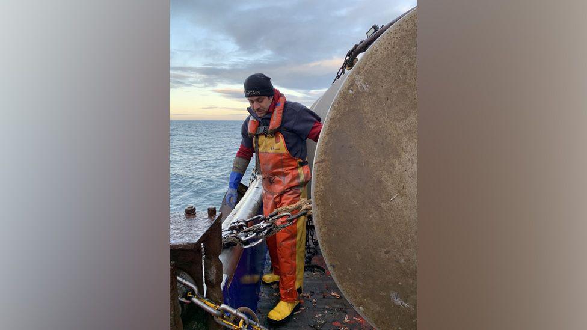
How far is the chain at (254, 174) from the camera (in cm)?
552.0
